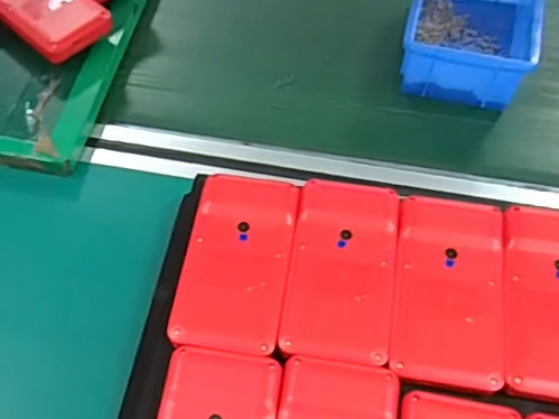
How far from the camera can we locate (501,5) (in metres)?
0.619

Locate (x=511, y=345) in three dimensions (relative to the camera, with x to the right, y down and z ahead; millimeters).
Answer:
(129, 78, 366)

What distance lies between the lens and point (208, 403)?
336mm

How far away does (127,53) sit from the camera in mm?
578

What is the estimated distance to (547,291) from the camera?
384 millimetres

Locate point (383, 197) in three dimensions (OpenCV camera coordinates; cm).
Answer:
(6.5, -0.5, 41.9)

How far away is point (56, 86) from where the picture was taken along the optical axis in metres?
0.524

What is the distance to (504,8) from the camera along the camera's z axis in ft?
2.014

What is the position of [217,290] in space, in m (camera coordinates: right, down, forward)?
(-0.037, 0.049, 0.376)

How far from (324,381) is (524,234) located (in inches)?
6.20

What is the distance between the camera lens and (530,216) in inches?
16.17

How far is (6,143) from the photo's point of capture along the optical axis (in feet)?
1.600

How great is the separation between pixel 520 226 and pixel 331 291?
12.5cm

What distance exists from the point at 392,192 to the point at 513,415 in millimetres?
153

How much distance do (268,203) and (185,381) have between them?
4.99 inches

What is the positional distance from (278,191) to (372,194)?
60 mm

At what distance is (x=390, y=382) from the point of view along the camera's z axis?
348 mm
